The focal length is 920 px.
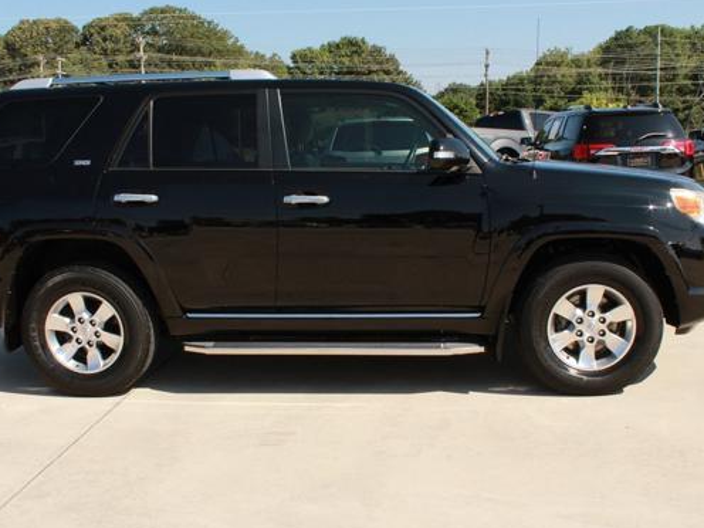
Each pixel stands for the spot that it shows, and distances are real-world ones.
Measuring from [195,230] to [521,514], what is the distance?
2.58 m

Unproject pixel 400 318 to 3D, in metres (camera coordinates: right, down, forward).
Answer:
(0.29, 0.32, 5.45)

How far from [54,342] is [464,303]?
2501 mm

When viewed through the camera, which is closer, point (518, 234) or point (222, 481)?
point (222, 481)

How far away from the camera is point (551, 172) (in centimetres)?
543

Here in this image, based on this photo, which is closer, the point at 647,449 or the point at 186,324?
the point at 647,449

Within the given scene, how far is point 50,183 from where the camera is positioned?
5.54m

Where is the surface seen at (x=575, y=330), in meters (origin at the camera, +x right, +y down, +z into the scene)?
(1.32, 0.39, 5.46)

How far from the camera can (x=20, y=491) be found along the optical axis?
13.7 feet

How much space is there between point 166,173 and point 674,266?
3.03m

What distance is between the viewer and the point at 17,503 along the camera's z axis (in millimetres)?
4047

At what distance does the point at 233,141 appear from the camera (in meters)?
5.54

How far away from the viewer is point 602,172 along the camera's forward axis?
216 inches

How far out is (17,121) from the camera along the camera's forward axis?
5.72m

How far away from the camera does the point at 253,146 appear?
552 centimetres

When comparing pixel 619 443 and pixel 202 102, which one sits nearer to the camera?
pixel 619 443

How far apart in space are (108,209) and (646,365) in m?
3.30

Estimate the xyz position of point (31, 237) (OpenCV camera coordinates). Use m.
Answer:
(-1.92, -0.16, 5.51)

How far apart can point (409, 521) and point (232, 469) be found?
40.1 inches

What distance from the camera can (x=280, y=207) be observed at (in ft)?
17.7

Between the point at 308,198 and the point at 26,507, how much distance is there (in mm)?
2319
